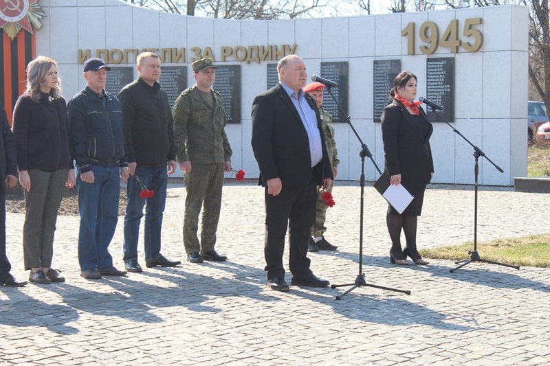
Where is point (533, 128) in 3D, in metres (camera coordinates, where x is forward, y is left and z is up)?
(29.97, -8.35, 1.76)

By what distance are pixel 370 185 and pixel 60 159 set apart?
11.1 metres

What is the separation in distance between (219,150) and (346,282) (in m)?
2.16

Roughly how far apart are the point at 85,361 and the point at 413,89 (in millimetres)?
4851

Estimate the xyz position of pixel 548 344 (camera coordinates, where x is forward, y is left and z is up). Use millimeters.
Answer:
(5566, -1645, -970)

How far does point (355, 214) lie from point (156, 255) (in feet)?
16.5

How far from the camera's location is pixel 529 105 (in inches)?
1282

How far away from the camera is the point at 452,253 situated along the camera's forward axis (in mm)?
9242

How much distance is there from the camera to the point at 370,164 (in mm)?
19078

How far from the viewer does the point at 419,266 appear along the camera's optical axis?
883 cm

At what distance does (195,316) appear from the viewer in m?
6.45

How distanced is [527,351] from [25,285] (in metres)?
4.24

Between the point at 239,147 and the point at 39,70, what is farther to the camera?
the point at 239,147

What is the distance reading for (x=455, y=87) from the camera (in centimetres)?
1806

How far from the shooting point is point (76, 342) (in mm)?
5668

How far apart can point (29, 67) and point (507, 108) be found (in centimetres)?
1176

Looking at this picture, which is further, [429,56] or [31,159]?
[429,56]

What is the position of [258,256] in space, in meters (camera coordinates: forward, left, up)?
(9.52, 0.17, -0.76)

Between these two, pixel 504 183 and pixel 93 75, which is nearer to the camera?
pixel 93 75

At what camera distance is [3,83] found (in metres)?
20.5

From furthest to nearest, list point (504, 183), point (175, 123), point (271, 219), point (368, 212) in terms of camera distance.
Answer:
point (504, 183)
point (368, 212)
point (175, 123)
point (271, 219)

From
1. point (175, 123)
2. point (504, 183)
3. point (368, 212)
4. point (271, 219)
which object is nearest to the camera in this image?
point (271, 219)

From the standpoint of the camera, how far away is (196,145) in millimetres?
9180
